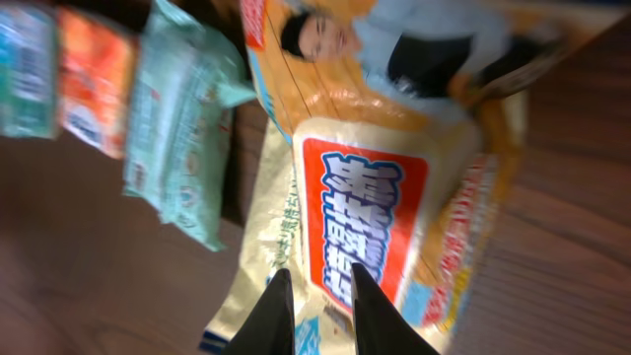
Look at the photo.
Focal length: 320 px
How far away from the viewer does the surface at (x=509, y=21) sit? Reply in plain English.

Estimated at 94 millimeters.

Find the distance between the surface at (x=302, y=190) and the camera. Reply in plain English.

126 millimeters, roughly.

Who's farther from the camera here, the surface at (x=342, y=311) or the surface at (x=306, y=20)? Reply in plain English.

The surface at (x=342, y=311), it's more distant.

